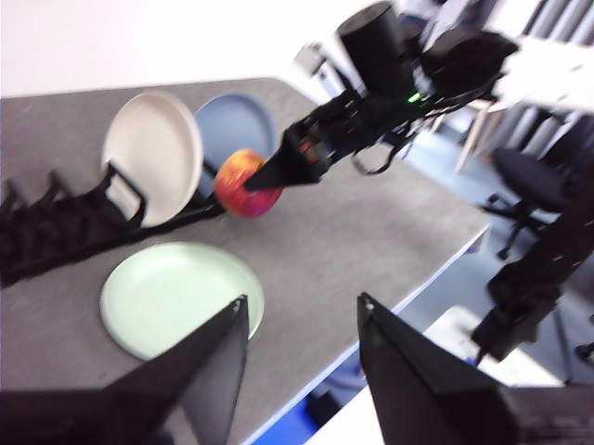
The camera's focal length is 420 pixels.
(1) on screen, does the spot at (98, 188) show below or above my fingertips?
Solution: Above.
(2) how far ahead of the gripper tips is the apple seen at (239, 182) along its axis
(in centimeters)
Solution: 40 centimeters.
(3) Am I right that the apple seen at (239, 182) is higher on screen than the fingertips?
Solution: Yes.
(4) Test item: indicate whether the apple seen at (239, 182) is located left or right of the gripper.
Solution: Left.
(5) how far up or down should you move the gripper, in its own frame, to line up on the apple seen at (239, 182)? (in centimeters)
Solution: 6 centimeters down.
